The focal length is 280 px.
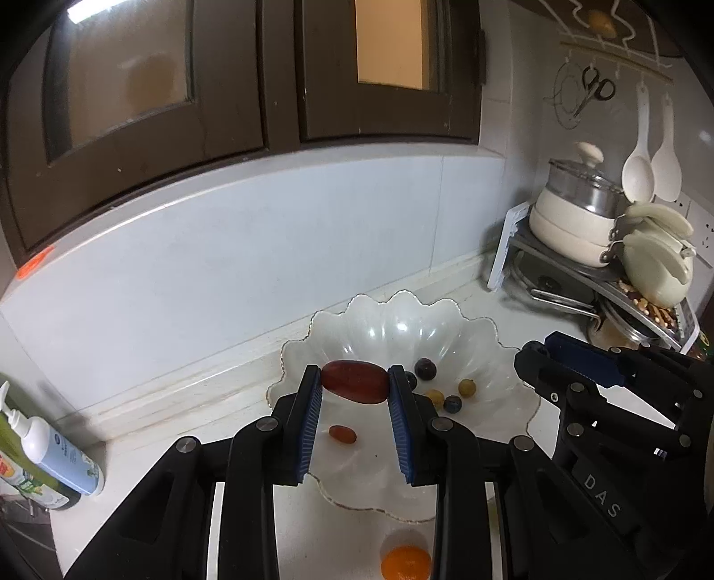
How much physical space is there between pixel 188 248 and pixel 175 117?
14.8 centimetres

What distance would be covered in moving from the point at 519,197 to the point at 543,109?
8.93 inches

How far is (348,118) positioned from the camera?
0.296 m

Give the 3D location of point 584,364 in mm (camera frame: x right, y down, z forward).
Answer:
(126, 34, 108)

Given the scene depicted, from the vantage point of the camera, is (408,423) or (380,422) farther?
(380,422)

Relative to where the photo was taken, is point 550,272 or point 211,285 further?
point 550,272

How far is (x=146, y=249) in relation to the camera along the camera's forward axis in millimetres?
196

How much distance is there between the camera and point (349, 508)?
6.55 inches

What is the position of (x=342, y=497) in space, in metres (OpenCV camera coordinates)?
(-0.010, 0.156, 0.180)

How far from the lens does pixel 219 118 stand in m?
0.220

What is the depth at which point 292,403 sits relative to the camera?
0.090 metres

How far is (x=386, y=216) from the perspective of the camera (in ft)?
1.096

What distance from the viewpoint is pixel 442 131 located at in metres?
0.380

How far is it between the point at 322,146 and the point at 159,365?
334 millimetres

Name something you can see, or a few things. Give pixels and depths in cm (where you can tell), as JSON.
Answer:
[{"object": "oblong red fruit", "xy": [355, 382], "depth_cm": 11.4}, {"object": "small red fruit", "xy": [343, 433], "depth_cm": 26.7}, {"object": "scalloped glass bowl", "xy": [446, 330]}, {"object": "dark grape", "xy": [425, 370], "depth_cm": 32.2}, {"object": "corner rack", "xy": [593, 285]}, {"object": "orange fruit", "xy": [406, 563]}]

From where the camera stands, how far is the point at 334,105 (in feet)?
0.904

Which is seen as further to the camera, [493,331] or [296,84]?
[493,331]

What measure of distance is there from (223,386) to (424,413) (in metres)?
0.307
